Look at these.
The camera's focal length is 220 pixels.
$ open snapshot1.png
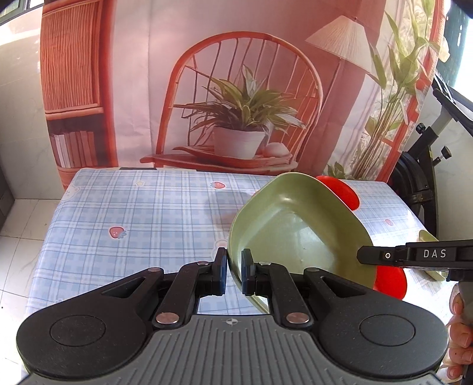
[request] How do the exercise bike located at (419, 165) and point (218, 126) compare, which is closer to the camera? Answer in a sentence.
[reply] Between the exercise bike located at (419, 165) and point (218, 126), the one that comes first in depth is point (218, 126).
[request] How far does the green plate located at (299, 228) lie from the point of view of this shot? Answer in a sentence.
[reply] The green plate located at (299, 228) is at a depth of 20.6 cm.
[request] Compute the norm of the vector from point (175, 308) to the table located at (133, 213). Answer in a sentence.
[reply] The estimated distance from the table located at (133, 213) to point (175, 308) is 33.5 cm.
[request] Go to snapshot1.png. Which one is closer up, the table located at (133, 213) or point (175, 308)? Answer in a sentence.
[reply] Looking at the table located at (133, 213) and point (175, 308), what sits nearer the lens is point (175, 308).
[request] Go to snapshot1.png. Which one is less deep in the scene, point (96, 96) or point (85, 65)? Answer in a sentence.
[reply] Looking at point (96, 96) and point (85, 65), what sits nearer the lens is point (85, 65).
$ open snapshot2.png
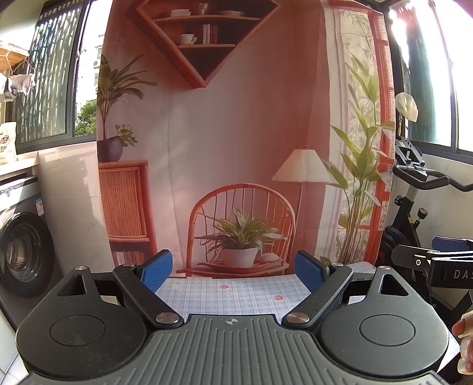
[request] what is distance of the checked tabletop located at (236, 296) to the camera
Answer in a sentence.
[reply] The depth of the checked tabletop located at (236, 296) is 66.0 cm.
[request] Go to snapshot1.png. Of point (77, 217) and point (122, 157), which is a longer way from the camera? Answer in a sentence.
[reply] Depth comparison of point (77, 217) and point (122, 157): the farther is point (122, 157).
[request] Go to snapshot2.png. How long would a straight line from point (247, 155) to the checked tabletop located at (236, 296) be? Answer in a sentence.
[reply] The real-world distance between point (247, 155) and the checked tabletop located at (236, 296) is approximately 46.7 cm.
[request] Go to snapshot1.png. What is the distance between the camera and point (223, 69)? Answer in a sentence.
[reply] Seen from the camera, point (223, 69) lies at a depth of 43.2 cm.
